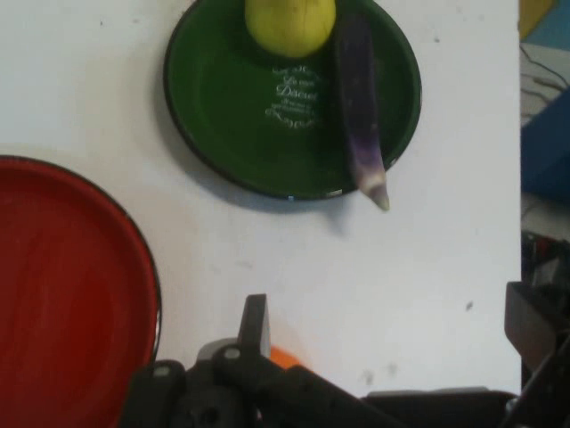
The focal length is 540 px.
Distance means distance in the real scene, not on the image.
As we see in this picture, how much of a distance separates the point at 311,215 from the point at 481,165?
0.170 m

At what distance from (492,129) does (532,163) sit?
66.8 cm

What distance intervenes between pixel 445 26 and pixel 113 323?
0.421 metres

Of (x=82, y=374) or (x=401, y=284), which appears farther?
(x=401, y=284)

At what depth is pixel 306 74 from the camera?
0.501 m

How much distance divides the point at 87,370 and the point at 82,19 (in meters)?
0.306

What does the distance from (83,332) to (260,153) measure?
0.200 metres

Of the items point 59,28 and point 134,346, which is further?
point 59,28

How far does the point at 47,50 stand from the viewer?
1.555 feet

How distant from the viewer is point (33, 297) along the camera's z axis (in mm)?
400

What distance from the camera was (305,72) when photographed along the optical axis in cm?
50.2

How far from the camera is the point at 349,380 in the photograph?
0.422 m

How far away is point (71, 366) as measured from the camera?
388 mm

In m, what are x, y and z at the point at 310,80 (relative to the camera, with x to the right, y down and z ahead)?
(0.023, -0.123, 0.500)

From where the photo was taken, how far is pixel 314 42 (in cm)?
47.8

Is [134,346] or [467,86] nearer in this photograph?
[134,346]

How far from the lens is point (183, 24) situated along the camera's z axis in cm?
46.3

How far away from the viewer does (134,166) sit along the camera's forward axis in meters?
0.453

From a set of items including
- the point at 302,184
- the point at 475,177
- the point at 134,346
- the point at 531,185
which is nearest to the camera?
the point at 134,346

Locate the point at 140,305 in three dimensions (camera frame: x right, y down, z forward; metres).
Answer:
(-0.104, 0.066, 0.388)

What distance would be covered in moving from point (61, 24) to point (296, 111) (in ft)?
0.729

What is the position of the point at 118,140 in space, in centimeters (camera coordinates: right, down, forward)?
(-14.2, -6.2, 45.8)

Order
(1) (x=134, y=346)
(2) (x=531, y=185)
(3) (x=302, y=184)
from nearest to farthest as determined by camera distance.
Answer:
(1) (x=134, y=346), (3) (x=302, y=184), (2) (x=531, y=185)
